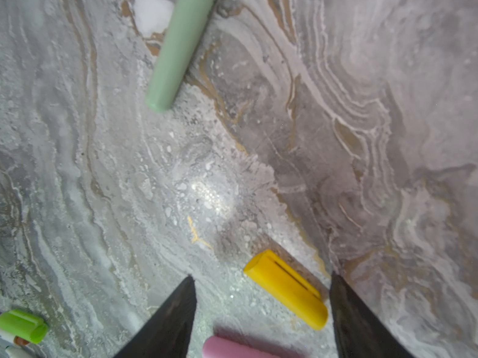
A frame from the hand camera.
distance from the yellow cap seen at <266, 269> to the sage-green pen seen at <192, 8>:
10.0 cm
which nearer the yellow cap seen at <266, 269> or the sage-green pen seen at <192, 8>:
The sage-green pen
physical length of the yellow cap seen at <266, 269>:
4.2 cm
width (the yellow cap seen at <266, 269>):
1.4 cm
